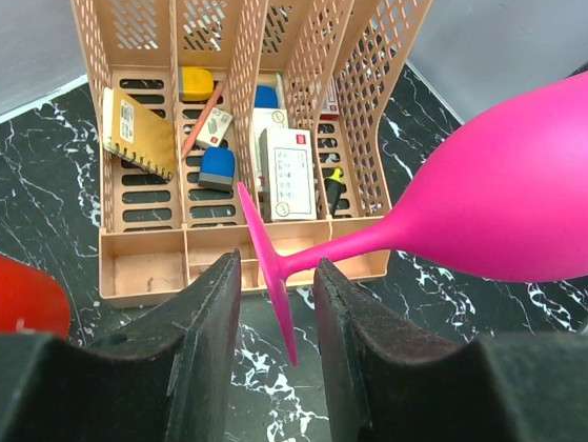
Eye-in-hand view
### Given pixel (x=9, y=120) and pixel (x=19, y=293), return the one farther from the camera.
Pixel (x=9, y=120).

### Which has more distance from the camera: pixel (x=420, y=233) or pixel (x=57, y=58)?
Pixel (x=57, y=58).

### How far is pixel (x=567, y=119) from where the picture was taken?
14.5cm.

